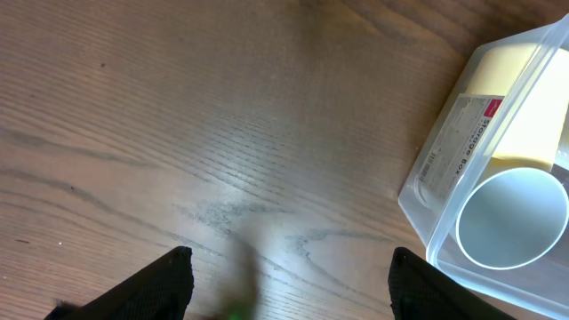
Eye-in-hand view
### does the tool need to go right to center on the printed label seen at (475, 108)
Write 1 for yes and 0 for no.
1

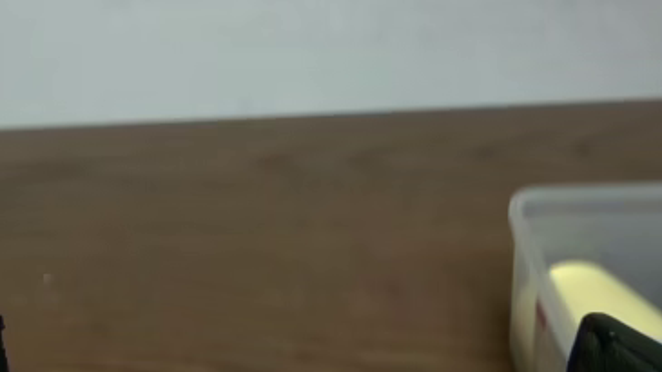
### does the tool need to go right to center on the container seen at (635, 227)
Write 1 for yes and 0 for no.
1

